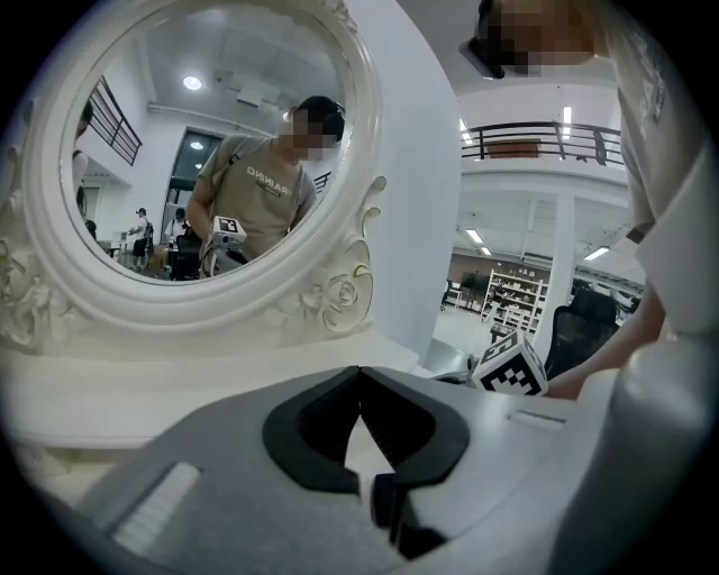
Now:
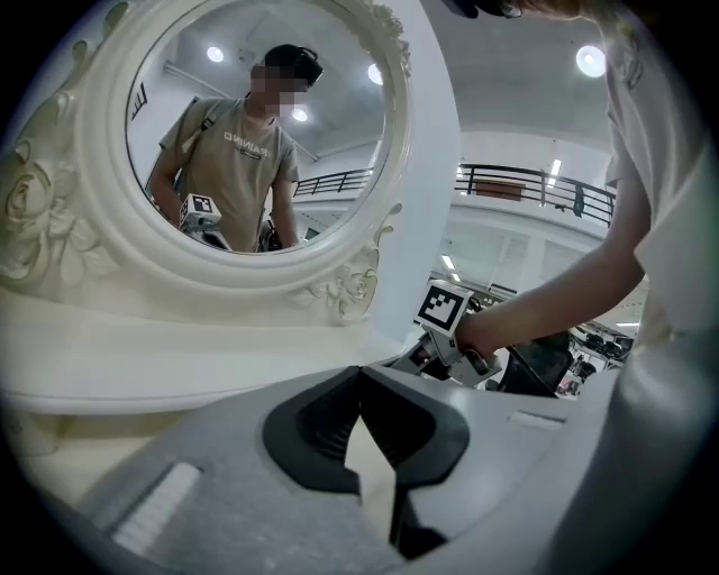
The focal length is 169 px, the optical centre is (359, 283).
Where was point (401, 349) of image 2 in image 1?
[412, 358]
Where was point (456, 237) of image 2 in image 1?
[478, 208]
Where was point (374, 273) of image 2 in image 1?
[366, 269]
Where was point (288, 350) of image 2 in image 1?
[247, 386]
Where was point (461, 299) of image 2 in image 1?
moved
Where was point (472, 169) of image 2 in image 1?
[480, 131]
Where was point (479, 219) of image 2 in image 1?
[499, 184]
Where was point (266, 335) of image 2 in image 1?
[231, 366]
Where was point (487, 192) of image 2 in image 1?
[501, 154]
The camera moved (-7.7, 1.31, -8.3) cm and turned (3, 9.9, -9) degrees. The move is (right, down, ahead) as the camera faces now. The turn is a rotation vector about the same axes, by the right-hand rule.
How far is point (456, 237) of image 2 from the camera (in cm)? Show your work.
Same point in image 1: (478, 208)
Lens distortion: too large to triangulate
Depth ≈ 369.4 cm
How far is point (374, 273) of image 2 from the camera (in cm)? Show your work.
Same point in image 1: (366, 269)
Lens distortion: small
With the camera's turn undone = (366, 269) rotated by (-3, -9.9, 9) degrees = (338, 277)
Disparity in x = 338 - 374 = -36 px
Pixels from centre = 338 - 359 = -21 px
Depth = (focal length · move right - pixels from centre · move ahead) / disparity = (169 · (-7.7) - (-21) · (-8.3)) / (-36) = (-1301.3 - 174.3) / (-36) = -1475.6 / (-36) = 41.0 cm
